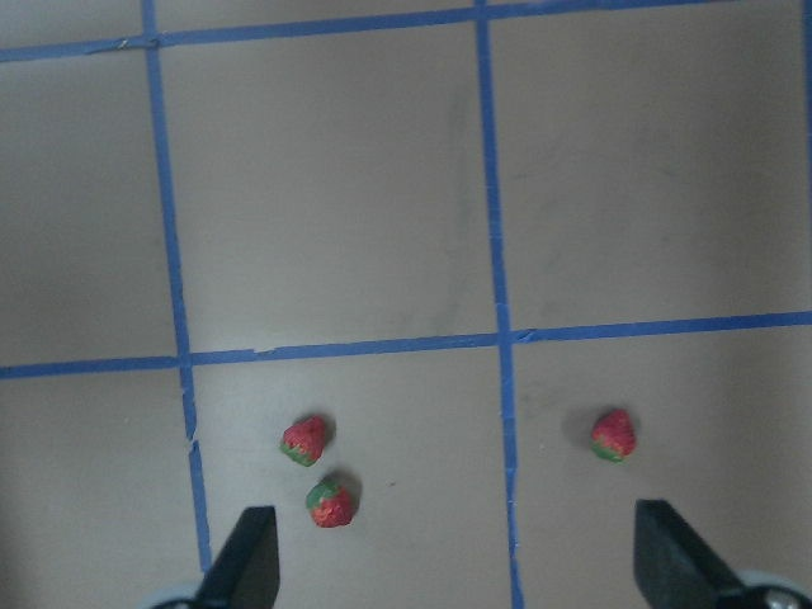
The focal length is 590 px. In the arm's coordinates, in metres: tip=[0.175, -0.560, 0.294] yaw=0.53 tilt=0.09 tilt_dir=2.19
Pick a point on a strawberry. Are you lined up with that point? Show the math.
Strawberry: at (613, 438)
Spot straight below the gripper: (431, 377)
Error right in the picture ≈ 0.129 m
Error up in the picture ≈ -0.043 m
Picture right, in the arm's axes = (cos(yaw), sin(yaw)) = (cos(0.53), sin(0.53)) = (0.863, 0.506)
Picture up, in the arm's axes = (-sin(yaw), cos(yaw)) = (-0.506, 0.863)
Move = error right × picture right + error up × picture up = 0.129 × (0.863, 0.506) + (-0.043) × (-0.506, 0.863) = (0.133, 0.028) m
Target = tip + move = (0.175, -0.560) + (0.133, 0.028) = (0.308, -0.532) m
Length of the move = √(0.133² + 0.028²) = 0.136 m
Lined up (within 0.02 m)? 0.136 ≥ 0.02, so no
